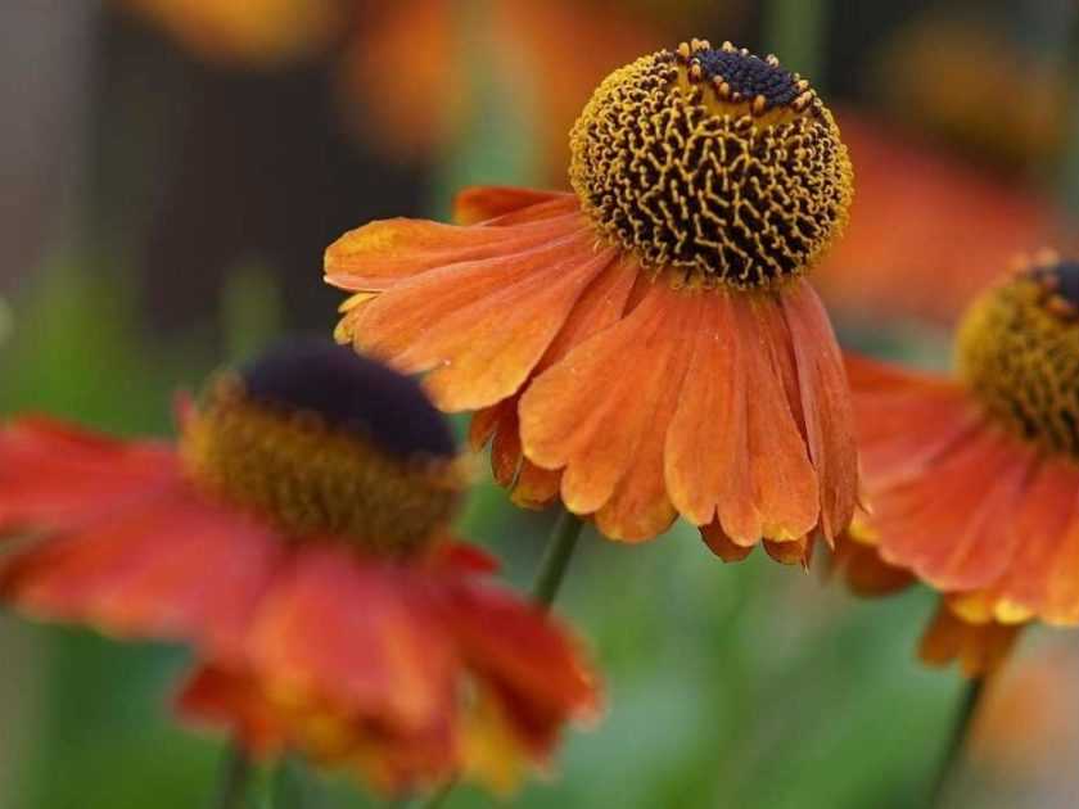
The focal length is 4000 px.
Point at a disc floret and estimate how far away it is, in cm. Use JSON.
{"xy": [713, 167], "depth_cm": 26.7}
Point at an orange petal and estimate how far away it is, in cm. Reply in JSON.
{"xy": [145, 572], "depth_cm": 25.8}
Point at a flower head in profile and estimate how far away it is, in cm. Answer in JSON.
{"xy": [293, 574], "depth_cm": 27.1}
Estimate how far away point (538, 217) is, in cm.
27.4
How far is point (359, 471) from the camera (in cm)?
28.4
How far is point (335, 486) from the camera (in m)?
0.284
